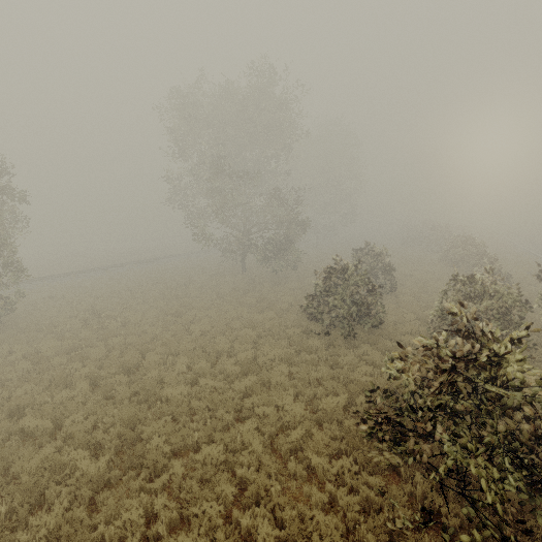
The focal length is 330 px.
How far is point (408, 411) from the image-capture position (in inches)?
241

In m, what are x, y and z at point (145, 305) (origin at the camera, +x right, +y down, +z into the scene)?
(-8.36, 2.23, 22.02)

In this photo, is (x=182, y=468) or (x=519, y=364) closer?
(x=519, y=364)

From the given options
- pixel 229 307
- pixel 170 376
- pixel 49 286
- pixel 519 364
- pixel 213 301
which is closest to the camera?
pixel 519 364

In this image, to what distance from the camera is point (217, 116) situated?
88.5 feet

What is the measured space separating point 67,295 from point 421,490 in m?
26.4

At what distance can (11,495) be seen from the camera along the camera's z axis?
6.98 meters

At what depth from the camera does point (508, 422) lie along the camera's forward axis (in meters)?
5.00

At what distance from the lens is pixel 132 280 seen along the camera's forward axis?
32.8 meters

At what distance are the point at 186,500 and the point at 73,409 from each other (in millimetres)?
5045

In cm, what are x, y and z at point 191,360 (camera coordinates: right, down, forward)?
(-306, 344, 1287)

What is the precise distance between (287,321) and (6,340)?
13470 millimetres

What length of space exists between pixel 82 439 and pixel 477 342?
9420 mm

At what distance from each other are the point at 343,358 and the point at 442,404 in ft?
23.2

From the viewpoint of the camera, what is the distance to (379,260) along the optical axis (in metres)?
21.2

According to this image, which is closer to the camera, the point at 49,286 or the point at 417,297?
the point at 417,297

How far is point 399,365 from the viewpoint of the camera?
659 cm

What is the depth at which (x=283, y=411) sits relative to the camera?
949 cm

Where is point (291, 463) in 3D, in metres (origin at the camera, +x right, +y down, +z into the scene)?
(0.47, 4.34, 7.69)

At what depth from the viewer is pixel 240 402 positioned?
1027cm

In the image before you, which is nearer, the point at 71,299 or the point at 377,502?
the point at 377,502

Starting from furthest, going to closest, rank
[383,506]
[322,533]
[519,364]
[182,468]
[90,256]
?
[90,256]
[182,468]
[383,506]
[322,533]
[519,364]
